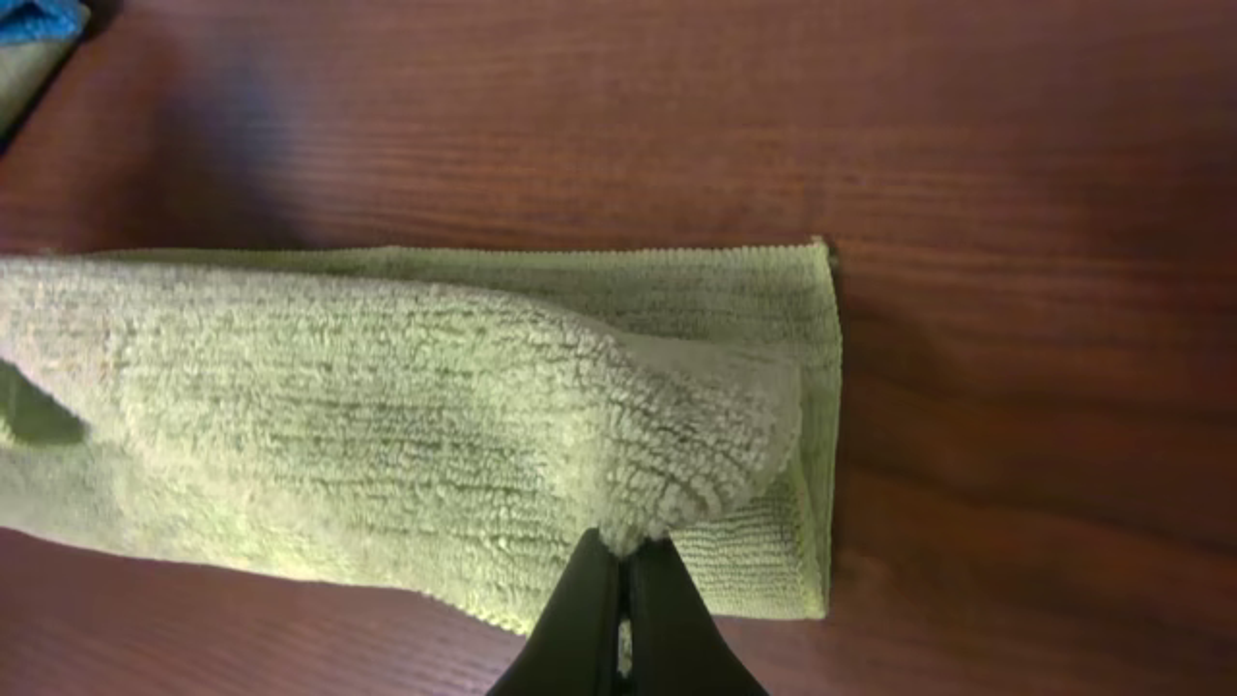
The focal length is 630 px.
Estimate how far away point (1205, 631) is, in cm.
13.1
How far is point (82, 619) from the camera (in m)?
0.21
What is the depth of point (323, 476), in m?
0.17
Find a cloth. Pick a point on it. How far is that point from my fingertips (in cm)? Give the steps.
Where the fingertips would meet: pixel (611, 576), depth: about 9.5 cm
Cloth: pixel (337, 416), depth: about 17.1 cm
Forward = object depth - fingertip depth = 17.1 - 9.5 = 7.6 cm
Right of the fingertips: about -7.5 cm
Down from the fingertips: about -1.6 cm
Total distance = sqrt(forward^2 + right^2 + down^2) = sqrt(7.6^2 + (-7.5)^2 + (-1.6)^2) = 10.8 cm
